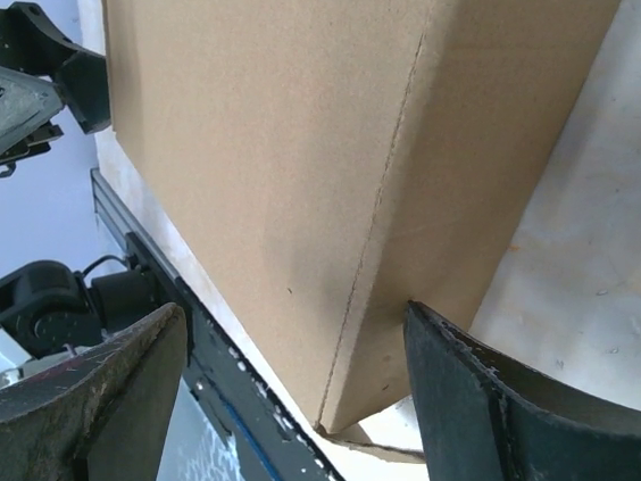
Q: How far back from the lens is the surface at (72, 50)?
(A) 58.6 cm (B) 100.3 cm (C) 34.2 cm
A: C
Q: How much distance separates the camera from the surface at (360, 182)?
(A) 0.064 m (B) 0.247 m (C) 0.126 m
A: C
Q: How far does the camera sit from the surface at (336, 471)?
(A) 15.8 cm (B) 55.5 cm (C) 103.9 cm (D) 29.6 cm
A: D
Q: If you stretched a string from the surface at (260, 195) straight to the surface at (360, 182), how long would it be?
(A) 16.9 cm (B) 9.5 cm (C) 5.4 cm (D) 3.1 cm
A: C
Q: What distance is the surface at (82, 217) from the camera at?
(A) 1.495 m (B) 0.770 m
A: B
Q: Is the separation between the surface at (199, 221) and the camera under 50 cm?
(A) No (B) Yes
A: B
